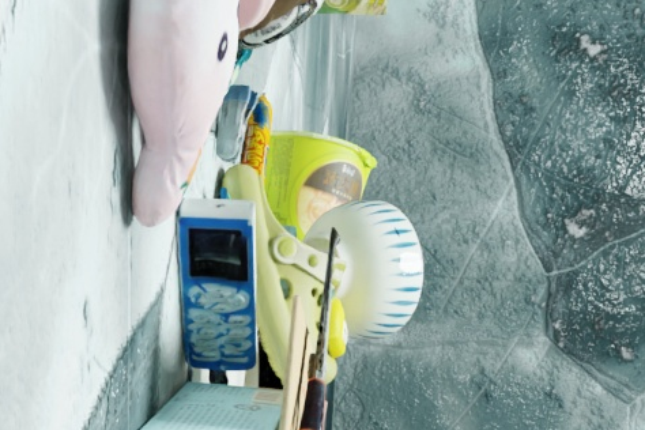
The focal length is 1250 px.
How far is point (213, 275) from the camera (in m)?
0.793
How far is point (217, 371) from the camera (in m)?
0.859
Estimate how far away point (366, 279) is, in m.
0.988
